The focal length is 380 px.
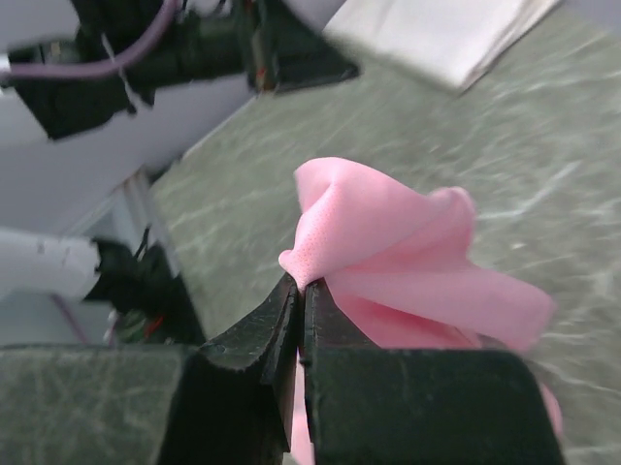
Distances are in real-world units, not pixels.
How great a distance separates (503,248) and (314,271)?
395 millimetres

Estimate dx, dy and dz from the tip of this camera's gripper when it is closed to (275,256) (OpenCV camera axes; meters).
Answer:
(-0.059, 0.020, 0.428)

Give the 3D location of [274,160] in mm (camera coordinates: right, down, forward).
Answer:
(-75, -120, 655)

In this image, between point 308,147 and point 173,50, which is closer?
point 173,50

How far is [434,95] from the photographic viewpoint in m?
0.579

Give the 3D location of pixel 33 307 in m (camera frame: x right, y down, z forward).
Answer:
(-0.560, 0.152, 0.743)

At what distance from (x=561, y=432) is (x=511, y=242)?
0.203m

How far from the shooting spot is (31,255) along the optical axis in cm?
43.6

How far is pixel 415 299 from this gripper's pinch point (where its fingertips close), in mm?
56

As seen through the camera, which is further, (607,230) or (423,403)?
(607,230)

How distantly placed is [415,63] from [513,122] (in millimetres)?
175

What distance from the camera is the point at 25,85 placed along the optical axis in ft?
0.961

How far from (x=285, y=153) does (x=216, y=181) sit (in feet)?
0.458

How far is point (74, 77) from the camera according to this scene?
0.304 metres

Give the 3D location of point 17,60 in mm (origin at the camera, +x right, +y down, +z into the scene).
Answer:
(-235, -134, 296)

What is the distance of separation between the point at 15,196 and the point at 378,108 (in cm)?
66.7

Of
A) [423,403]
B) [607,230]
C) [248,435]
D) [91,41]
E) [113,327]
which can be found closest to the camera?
[423,403]

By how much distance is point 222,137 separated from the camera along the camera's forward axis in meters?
0.730

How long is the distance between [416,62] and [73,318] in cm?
74.1

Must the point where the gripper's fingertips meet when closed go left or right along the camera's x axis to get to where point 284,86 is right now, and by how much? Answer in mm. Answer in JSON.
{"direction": "left", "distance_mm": 24}

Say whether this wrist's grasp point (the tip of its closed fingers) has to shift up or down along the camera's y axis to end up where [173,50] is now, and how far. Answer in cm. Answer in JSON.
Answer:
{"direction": "up", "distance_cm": 17.5}

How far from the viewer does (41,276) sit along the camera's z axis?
446 mm

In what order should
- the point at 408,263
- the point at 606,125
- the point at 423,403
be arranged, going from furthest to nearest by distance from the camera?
the point at 606,125 > the point at 408,263 > the point at 423,403

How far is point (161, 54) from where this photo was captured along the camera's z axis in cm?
32.8

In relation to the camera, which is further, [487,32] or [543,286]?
[487,32]

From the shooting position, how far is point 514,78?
538 millimetres

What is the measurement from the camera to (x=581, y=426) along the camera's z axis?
0.367m
